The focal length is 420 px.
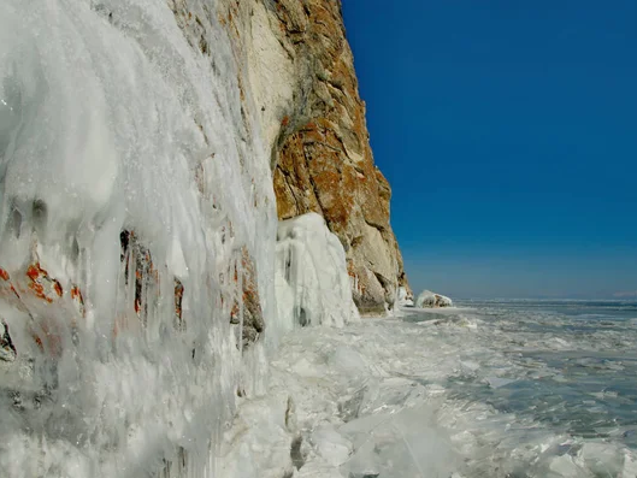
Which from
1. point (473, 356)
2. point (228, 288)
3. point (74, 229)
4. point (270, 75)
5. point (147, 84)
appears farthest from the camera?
point (270, 75)

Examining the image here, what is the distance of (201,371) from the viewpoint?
297 centimetres

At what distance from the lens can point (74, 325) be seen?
5.93ft

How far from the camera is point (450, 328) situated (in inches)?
511

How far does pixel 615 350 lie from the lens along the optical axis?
29.7 feet

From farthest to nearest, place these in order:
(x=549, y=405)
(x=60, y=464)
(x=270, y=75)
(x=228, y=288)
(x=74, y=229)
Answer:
(x=270, y=75), (x=549, y=405), (x=228, y=288), (x=74, y=229), (x=60, y=464)

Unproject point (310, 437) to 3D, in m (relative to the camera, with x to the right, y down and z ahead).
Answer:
(-0.07, 1.70, 3.60)

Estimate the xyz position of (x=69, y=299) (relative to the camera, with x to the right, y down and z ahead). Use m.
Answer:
(-1.10, 0.27, 1.85)

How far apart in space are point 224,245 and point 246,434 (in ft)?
5.34

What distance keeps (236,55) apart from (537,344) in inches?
348

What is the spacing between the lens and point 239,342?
3879 mm

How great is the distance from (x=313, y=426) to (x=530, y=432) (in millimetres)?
1888

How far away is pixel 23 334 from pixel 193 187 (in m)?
1.97

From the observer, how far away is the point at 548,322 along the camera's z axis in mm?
17751

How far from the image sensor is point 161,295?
2629mm

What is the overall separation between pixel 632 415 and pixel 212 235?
441cm

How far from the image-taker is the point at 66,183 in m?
1.88

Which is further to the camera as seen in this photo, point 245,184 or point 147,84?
point 245,184

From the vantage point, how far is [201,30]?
4523 millimetres

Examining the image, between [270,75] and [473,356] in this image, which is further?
[270,75]

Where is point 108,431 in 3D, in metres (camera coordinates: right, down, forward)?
(-0.95, 0.87, 1.90)

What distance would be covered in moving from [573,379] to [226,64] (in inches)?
246
